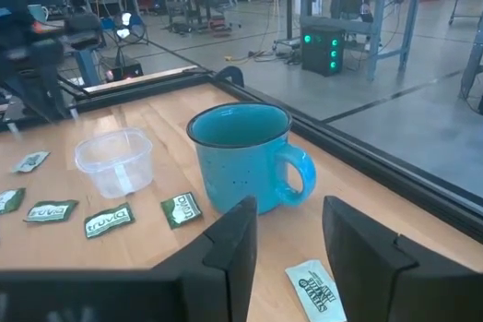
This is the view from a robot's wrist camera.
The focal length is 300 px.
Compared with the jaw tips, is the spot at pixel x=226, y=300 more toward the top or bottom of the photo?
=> The spot at pixel x=226, y=300 is closer to the bottom edge than the jaw tips.
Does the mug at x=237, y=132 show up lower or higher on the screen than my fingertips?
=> The mug at x=237, y=132 is higher in the image.
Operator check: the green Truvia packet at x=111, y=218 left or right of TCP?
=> Hmm, left.
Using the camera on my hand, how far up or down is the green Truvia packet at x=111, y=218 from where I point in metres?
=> Target offset 0.122 metres down.
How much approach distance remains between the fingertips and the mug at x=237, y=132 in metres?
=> About 0.268 metres along the axis.
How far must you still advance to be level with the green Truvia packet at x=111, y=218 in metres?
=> 0.203 metres more.
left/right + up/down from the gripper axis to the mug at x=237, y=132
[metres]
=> Move 0.041 metres to the left and 0.038 metres down.
